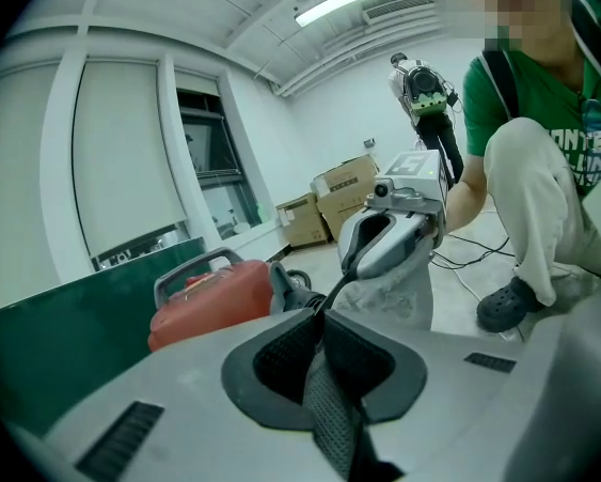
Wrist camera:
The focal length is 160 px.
Along the camera's viewing axis, the spot at column 230, row 197 is 1.77 metres out.
The distance from the camera to the spot at column 449, row 325 is 0.35 metres.
The camera is separated from the spot at column 315, row 289 by 0.91 metres.
As for the spot at column 299, row 103 and the spot at column 254, row 231, the farther away is the spot at column 299, row 103.
The depth of the spot at column 193, row 136 is 1.38 metres.
The distance from the camera to the spot at column 201, row 224 is 1.15 metres.
